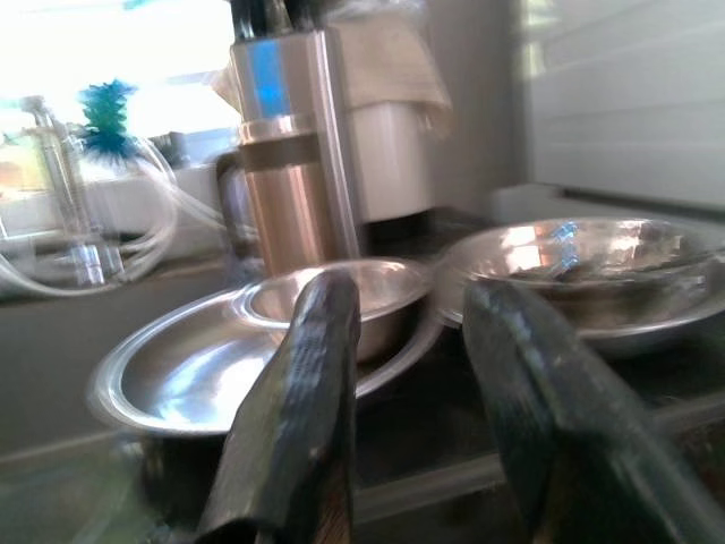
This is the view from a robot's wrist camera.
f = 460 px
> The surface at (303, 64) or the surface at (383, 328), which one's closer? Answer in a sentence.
The surface at (383, 328) is nearer the lens.
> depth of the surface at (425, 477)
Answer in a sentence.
The surface at (425, 477) sits about 0.196m away.
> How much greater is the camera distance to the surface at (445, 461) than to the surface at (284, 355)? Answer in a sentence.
It's 0.133m farther away.
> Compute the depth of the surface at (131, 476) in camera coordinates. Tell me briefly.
Estimated at 0.221m.
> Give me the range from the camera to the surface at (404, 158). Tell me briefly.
0.579m.
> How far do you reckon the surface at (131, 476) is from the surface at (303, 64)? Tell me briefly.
Approximately 0.365m.
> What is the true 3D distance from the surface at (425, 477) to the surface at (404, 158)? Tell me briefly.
Roughly 0.448m.
